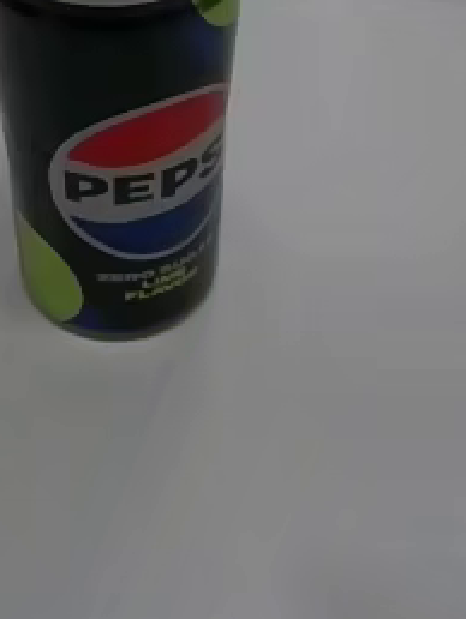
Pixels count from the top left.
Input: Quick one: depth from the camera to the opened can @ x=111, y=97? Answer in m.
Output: 0.174 metres
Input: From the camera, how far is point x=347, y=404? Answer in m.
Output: 0.235 metres
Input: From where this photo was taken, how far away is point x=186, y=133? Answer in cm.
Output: 18.9 centimetres
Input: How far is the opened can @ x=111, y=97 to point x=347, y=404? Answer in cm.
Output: 10.0 centimetres
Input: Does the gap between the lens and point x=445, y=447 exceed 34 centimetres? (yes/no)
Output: no
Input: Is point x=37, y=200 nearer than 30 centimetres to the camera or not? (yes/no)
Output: yes
